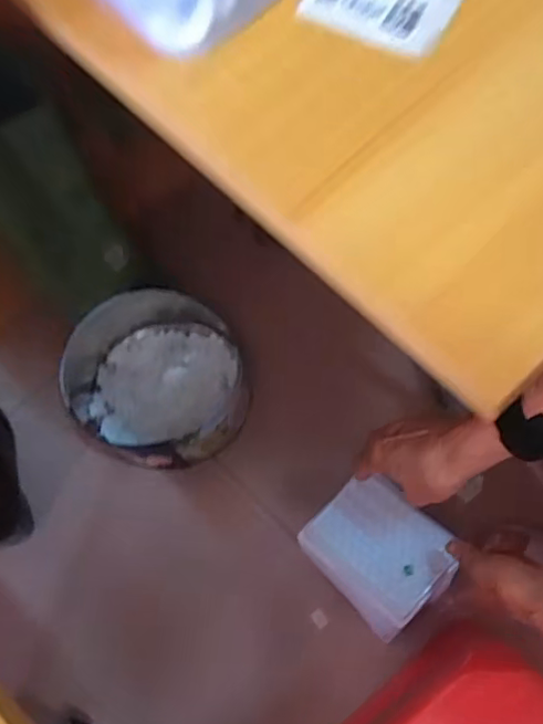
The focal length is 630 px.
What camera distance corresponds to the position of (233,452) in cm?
77.3

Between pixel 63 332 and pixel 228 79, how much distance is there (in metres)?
0.629

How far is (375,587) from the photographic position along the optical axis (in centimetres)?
52.9

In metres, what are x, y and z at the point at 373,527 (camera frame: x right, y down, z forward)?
(0.092, 0.151, 0.549)

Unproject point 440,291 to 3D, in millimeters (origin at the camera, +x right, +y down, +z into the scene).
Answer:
(62, -23, 233)

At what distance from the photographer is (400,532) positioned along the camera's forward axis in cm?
54.6

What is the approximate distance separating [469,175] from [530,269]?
0.046 m

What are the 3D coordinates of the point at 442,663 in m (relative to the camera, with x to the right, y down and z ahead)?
(0.150, 0.268, 0.502)

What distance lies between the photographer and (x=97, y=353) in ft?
2.776

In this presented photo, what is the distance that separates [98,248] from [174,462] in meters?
0.226

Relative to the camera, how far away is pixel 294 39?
300mm

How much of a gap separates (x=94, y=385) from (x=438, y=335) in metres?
0.678

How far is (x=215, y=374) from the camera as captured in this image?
0.798 meters

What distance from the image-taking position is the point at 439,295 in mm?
232

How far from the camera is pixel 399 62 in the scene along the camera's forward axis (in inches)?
11.31

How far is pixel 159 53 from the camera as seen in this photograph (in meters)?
0.304
